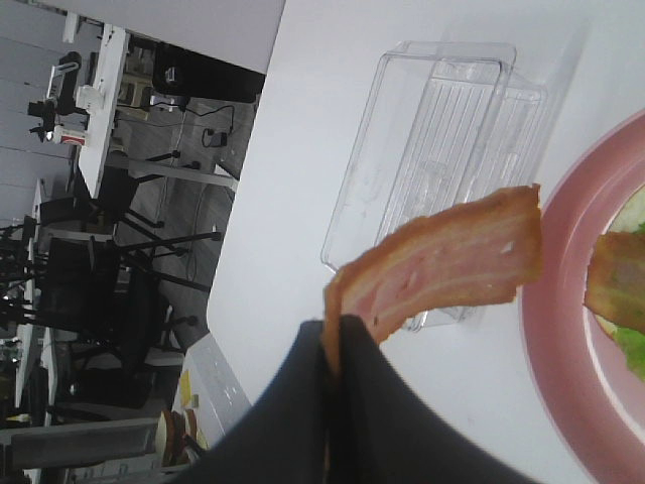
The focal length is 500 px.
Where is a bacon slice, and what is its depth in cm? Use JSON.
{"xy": [615, 296], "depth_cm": 25.2}
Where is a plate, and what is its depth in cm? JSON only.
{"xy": [595, 398], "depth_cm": 27.2}
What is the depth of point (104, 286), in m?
2.528
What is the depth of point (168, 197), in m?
4.091
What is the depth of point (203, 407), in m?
1.373
